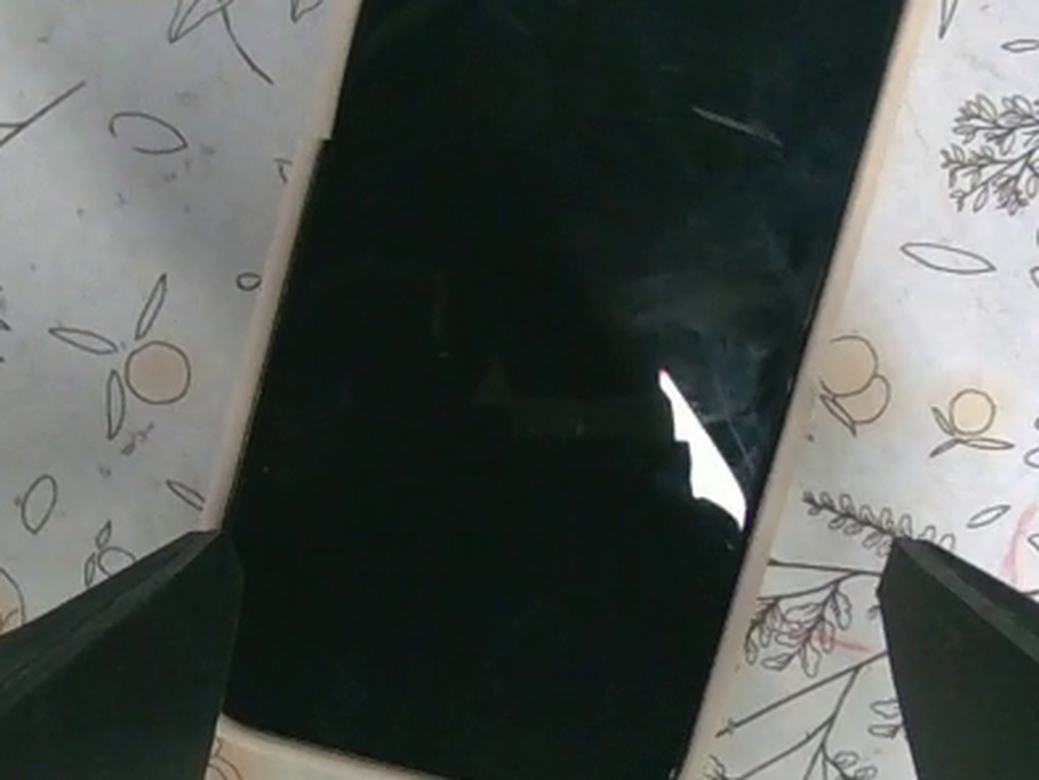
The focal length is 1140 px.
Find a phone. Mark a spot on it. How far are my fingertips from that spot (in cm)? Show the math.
Where the fingertips would meet: at (565, 560), depth: about 14.9 cm
Phone: at (572, 212), depth: about 16.0 cm
Ahead = object depth - fingertip depth = 16.0 - 14.9 = 1.1 cm
Right of the fingertips: about 0.1 cm
Down from the fingertips: about -4.7 cm
Total distance = sqrt(ahead^2 + right^2 + down^2) = sqrt(1.1^2 + 0.1^2 + (-4.7)^2) = 4.8 cm
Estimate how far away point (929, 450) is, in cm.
16.9
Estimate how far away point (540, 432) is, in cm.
16.2
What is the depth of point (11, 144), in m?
0.16
